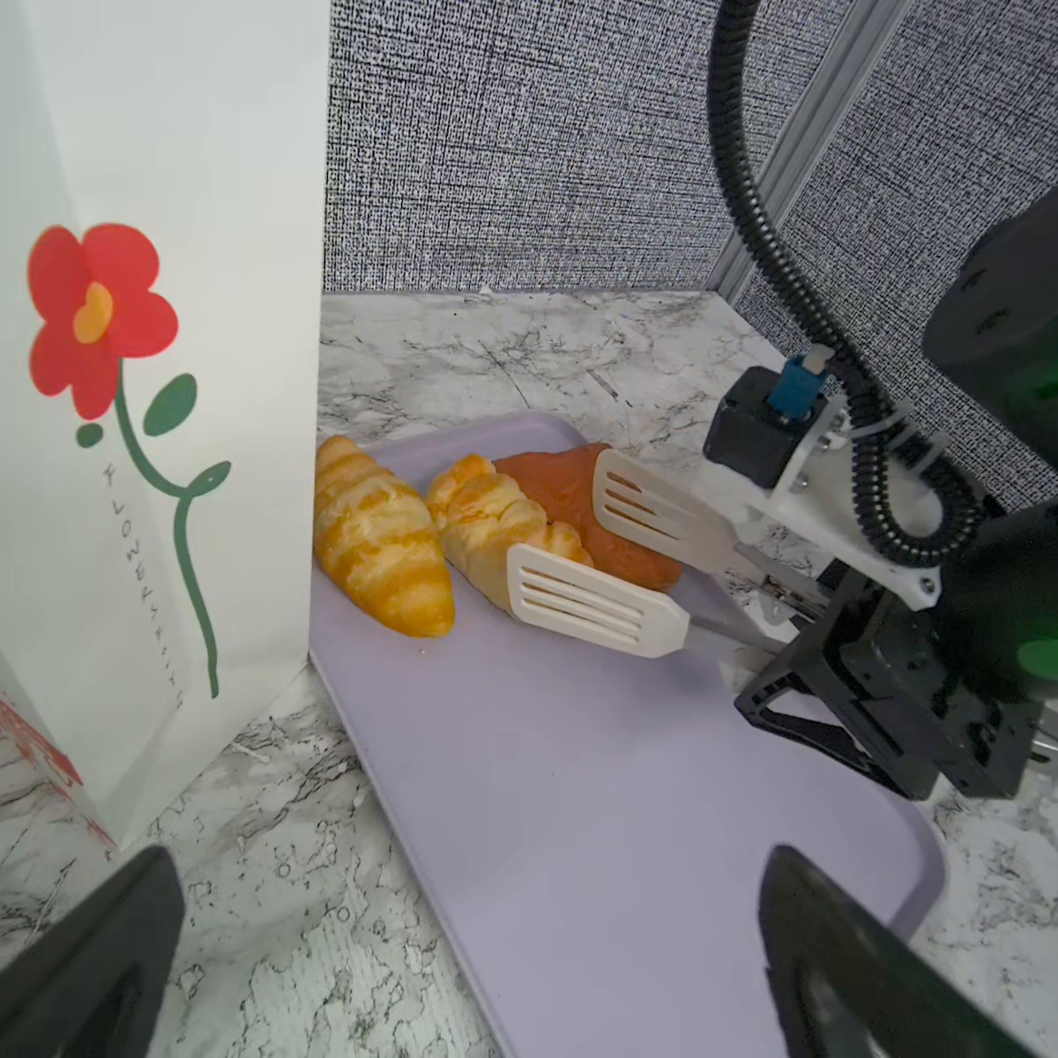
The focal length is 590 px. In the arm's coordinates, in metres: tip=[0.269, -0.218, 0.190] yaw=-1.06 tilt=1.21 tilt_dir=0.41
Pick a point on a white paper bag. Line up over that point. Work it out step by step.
White paper bag: pixel (4, 320)
Spot straight below the gripper: (339, 1022)
Gap right in the picture: about -0.092 m
Gap up in the picture: about 0.076 m
Picture right, in the arm's axes = (cos(yaw), sin(yaw)) = (cos(-1.06), sin(-1.06)) = (0.489, -0.872)
Picture up, in the arm's axes = (-sin(yaw), cos(yaw)) = (0.872, 0.489)
Move = gap right * picture right + gap up * picture up = -0.092 * (0.489, -0.872) + 0.076 * (0.872, 0.489) = (0.021, 0.117) m
Goal = tip + move = (0.269, -0.218) + (0.021, 0.117) = (0.290, -0.101) m
Length of the move = sqrt(0.021^2 + 0.117^2) = 0.119 m
Lined up before the move (within 0.02 m)? 0.119 >= 0.02, so no
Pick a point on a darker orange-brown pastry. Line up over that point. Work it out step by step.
Darker orange-brown pastry: pixel (554, 495)
Spot straight below the gripper: (339, 1022)
Gap right in the picture: about 0.101 m
Gap up in the picture: about 0.253 m
Picture right, in the arm's axes = (cos(yaw), sin(yaw)) = (cos(-1.06), sin(-1.06)) = (0.489, -0.872)
Picture up, in the arm's axes = (-sin(yaw), cos(yaw)) = (0.872, 0.489)
Move = gap right * picture right + gap up * picture up = 0.101 * (0.489, -0.872) + 0.253 * (0.872, 0.489) = (0.270, 0.036) m
Goal = tip + move = (0.269, -0.218) + (0.270, 0.036) = (0.539, -0.182) m
Length of the move = sqrt(0.270^2 + 0.036^2) = 0.272 m
Lined up before the move (within 0.02 m)? 0.272 >= 0.02, so no
